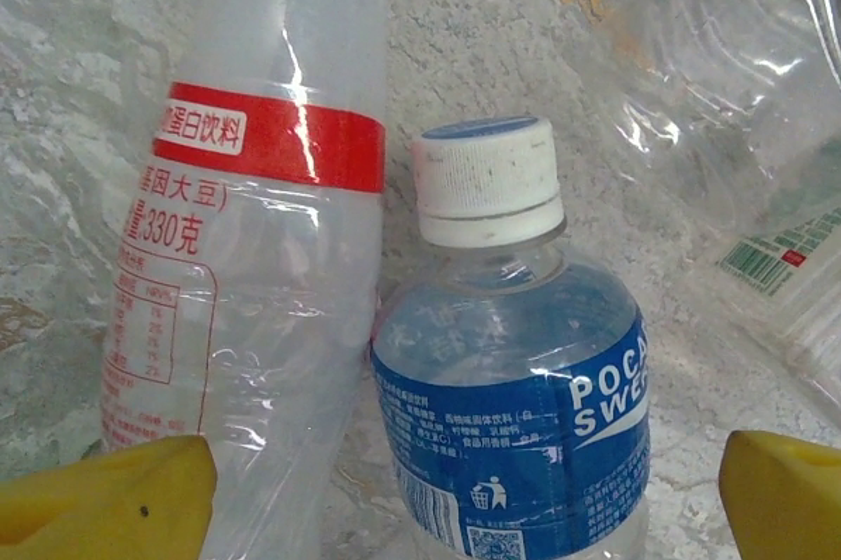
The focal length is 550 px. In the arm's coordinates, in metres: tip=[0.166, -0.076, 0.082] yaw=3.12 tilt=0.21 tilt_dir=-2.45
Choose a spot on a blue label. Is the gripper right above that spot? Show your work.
Blue label: at (521, 470)
Where the gripper would land: (452, 415)
Offset right in the picture ≈ 0.013 m
Offset up in the picture ≈ -0.011 m
Picture right, in the arm's axes = (cos(yaw), sin(yaw)) = (cos(3.12), sin(3.12)) = (-1.000, 0.022)
Picture up, in the arm's axes = (-sin(yaw), cos(yaw)) = (-0.022, -1.000)
Move = offset right × picture right + offset up × picture up = 0.013 × (-1.000, 0.022) + (-0.011) × (-0.022, -1.000) = (-0.013, 0.011) m
Target = tip + move = (0.166, -0.076) + (-0.013, 0.011) = (0.153, -0.065) m
Distance to move = √((-0.013)² + 0.011²) = 0.017 m
Lined up (within 0.02 m)? 0.017 < 0.02, so yes
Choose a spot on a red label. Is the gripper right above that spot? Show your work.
Red label: at (267, 137)
Where the gripper would land: (452, 415)
Offset right in the picture ≈ -0.031 m
Offset up in the picture ≈ 0.052 m
Picture right, in the arm's axes = (cos(yaw), sin(yaw)) = (cos(3.12), sin(3.12)) = (-1.000, 0.022)
Picture up, in the arm's axes = (-sin(yaw), cos(yaw)) = (-0.022, -1.000)
Move = offset right × picture right + offset up × picture up = -0.031 × (-1.000, 0.022) + 0.052 × (-0.022, -1.000) = (0.030, -0.053) m
Target = tip + move = (0.166, -0.076) + (0.030, -0.053) = (0.196, -0.129) m
Distance to move = √(0.030² + (-0.053)²) = 0.061 m
Lined up (within 0.02 m)? 0.061 ≥ 0.02, so no
